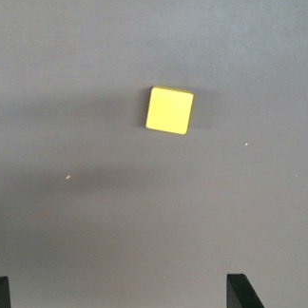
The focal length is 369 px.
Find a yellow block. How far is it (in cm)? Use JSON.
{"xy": [169, 108], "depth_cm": 44.3}
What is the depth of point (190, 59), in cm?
46.8
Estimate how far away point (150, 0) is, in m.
0.454
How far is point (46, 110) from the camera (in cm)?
49.3
